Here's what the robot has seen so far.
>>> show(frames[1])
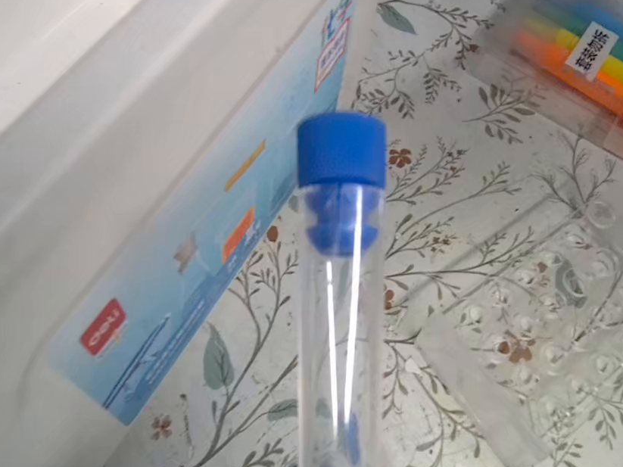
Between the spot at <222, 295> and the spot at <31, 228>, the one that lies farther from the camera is the spot at <222, 295>.
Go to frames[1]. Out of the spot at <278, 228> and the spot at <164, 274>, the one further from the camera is the spot at <278, 228>.
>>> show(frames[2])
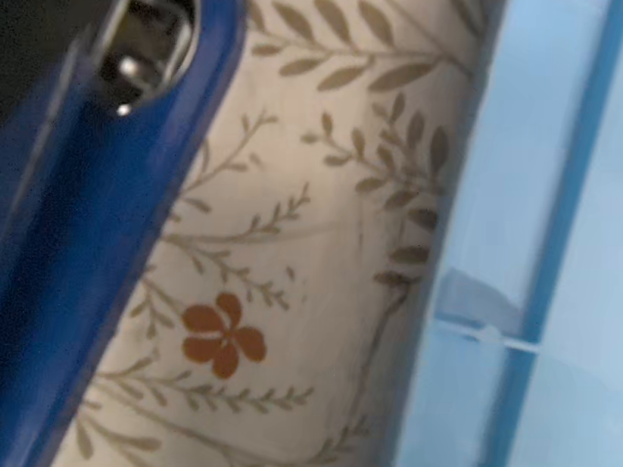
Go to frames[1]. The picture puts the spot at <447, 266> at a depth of 282 mm.
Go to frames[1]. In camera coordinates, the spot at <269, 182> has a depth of 236 mm.
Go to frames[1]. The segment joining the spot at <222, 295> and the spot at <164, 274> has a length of 93 mm.
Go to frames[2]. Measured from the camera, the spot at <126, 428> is 91 mm away.
